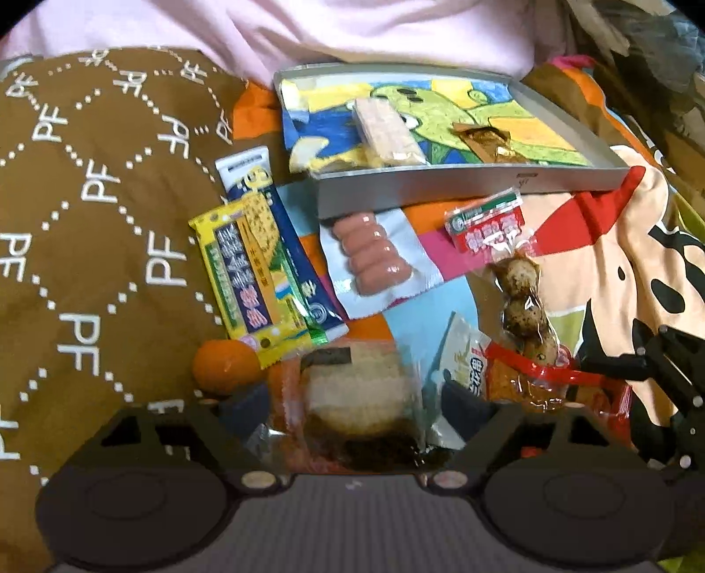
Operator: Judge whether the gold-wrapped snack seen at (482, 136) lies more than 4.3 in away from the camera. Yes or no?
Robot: Yes
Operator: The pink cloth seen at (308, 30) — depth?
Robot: 10.5 in
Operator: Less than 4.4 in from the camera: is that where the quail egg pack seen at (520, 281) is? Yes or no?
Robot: No
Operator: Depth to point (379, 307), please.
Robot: 7.9 in
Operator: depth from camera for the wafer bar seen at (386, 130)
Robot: 8.8 in
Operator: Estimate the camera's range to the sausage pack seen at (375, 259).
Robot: 8.2 in
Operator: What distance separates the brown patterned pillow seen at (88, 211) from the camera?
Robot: 5.6 in
